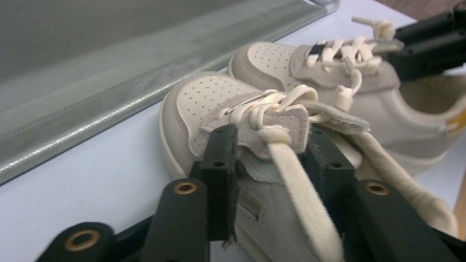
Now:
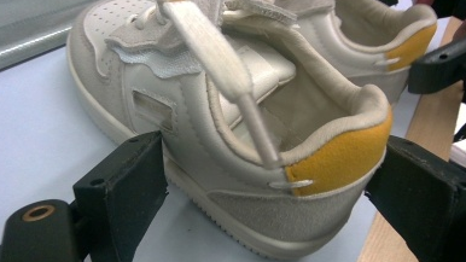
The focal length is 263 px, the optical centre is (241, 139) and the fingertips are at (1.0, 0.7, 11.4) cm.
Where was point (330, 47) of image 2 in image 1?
[396, 117]
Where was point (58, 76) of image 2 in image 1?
[146, 136]
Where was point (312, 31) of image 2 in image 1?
[378, 104]
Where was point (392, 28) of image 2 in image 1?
[450, 95]
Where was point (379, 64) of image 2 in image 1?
[441, 130]
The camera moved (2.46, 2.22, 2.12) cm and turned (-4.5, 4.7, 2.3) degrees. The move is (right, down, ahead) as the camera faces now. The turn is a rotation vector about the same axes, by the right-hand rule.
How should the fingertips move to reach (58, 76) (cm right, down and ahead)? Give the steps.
In image 1: (146, 136)
Lens distortion: small
With the camera's turn undone = (146, 136) rotated by (4.5, -4.7, -2.3) degrees = (120, 119)
Disparity in x = 120 - 58 = 62 px
Pixels from centre = 120 - 241 = -121 px
Depth = (focal length * move right - pixels from centre * move ahead) / disparity = (263 * 2.46 - (-121) * 2.12) / 62 = (646.98 - (-256.52)) / 62 = 903.5 / 62 = 14.6 cm
Right of the camera = (x - centre x) * depth / focal length = (58 - 241) * 14.6 / 263 = -10.2 cm
Down from the camera = (y - centre y) * depth / focal length = (76 - 139) * 14.6 / 263 = -3.5 cm
From the fingertips = (right, down, depth) - fingertips = (-10.2, -3.5, 14.6) - (1.0, 0.7, 11.4) = (-11.2, -4.2, 3.2) cm
Would closing now pinch that exact spot? no
